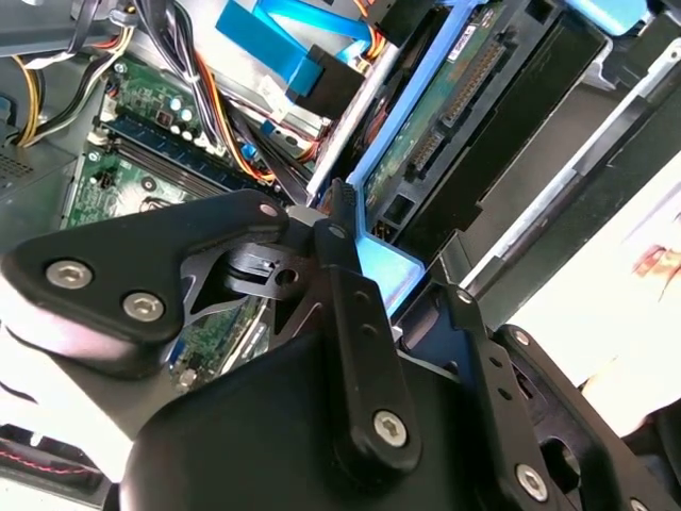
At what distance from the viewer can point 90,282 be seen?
0.069 metres

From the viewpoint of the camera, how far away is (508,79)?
12.3cm

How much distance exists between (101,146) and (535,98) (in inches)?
11.65

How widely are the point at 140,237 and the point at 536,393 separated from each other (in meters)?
0.100

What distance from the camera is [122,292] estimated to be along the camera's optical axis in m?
0.070

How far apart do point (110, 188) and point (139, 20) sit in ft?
0.429

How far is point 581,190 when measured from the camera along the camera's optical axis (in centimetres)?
15.7

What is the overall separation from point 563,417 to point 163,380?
0.089 metres

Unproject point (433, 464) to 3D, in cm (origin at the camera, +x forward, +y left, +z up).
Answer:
(7.1, -1.6, -3.6)

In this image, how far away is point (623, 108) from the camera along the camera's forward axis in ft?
0.485

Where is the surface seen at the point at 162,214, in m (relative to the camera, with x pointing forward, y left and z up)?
(0.092, 0.039, 0.008)

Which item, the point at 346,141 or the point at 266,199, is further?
the point at 346,141

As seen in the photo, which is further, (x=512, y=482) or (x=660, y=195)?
(x=660, y=195)

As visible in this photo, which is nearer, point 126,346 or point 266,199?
point 126,346

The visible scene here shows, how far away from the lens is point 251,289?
111 millimetres

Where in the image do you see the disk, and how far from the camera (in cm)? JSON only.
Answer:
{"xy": [442, 121], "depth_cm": 13.2}

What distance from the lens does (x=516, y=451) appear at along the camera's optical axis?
0.073 metres

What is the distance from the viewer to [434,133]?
5.25 inches
